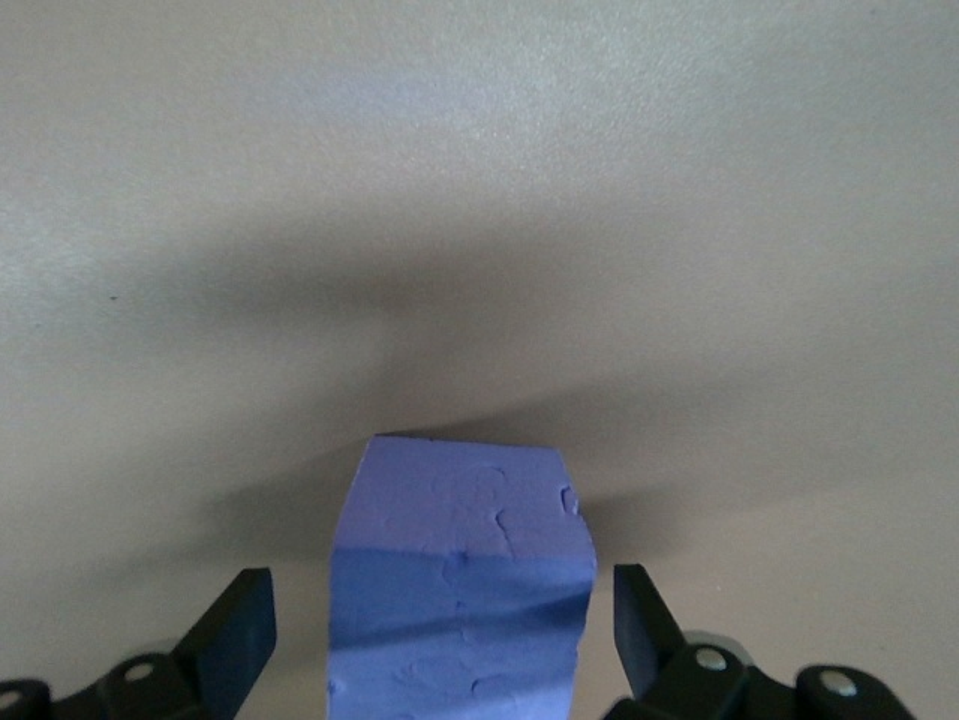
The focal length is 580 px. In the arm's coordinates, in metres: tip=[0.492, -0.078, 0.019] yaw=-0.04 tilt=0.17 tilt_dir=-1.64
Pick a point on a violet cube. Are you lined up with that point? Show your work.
Violet cube: at (463, 594)
Going straight down, the gripper lands at: (444, 573)
Error right in the image: about 0.006 m
Error up in the image: about 0.015 m (measured parallel to the ground, though from here the point appears below the landing spot)
Image right, in the arm's axes = (cos(yaw), sin(yaw)) = (cos(-0.04), sin(-0.04)) = (0.999, -0.040)
Image up, in the arm's axes = (-sin(yaw), cos(yaw)) = (0.040, 0.999)
Move = error right * image right + error up * image up = 0.006 * (0.999, -0.040) + 0.015 * (0.040, 0.999) = (0.007, 0.015) m
Target = tip + move = (0.492, -0.078) + (0.007, 0.015) = (0.499, -0.063) m
Distance to move = sqrt(0.007^2 + 0.015^2) = 0.017 m
Lined up (within 0.02 m)? 0.017 < 0.02, so yes
